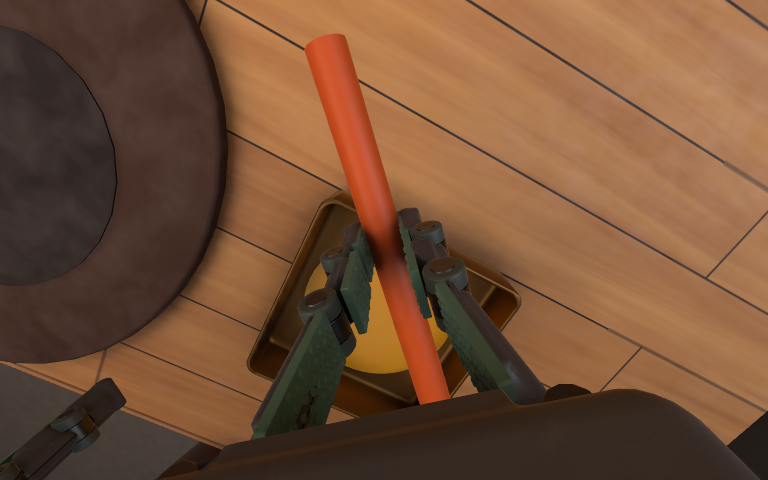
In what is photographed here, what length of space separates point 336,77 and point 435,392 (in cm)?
19.3

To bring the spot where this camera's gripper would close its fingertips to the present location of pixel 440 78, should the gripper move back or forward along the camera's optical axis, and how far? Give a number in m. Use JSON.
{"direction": "forward", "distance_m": 0.139}

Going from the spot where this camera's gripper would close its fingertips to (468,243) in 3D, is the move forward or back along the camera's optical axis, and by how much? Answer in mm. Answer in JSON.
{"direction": "forward", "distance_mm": 190}

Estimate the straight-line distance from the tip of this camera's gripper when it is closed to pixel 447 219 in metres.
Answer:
0.20

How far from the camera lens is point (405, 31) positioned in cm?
29.8

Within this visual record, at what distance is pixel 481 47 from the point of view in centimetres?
30.0

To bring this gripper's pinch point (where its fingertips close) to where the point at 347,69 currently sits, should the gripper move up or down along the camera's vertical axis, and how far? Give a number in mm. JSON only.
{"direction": "up", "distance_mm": 87}

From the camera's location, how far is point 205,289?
1.272 ft

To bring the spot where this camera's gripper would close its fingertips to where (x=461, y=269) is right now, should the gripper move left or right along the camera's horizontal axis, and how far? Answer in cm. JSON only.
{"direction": "right", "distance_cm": 2.6}

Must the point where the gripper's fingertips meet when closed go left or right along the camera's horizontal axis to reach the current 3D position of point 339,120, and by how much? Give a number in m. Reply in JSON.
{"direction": "left", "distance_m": 0.023}

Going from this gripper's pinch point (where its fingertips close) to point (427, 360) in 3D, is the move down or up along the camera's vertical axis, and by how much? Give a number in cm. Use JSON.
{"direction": "down", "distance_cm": 7.1}

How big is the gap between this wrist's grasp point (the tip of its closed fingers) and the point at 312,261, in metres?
0.21

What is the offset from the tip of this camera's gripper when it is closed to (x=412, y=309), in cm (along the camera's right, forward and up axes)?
(1.6, 1.1, -3.7)

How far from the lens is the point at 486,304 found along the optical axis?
1.213 feet

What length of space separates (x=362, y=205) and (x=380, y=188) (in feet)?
0.04

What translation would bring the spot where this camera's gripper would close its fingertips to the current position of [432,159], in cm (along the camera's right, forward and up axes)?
(5.2, 16.3, 9.3)

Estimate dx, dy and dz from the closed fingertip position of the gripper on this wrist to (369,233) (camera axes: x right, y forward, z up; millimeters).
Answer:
(-9, 0, 8)

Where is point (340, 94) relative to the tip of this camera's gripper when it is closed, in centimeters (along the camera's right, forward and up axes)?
(-2.2, -2.2, 7.6)

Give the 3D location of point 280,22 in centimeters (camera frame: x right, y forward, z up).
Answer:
(-10.2, 29.9, 21.4)
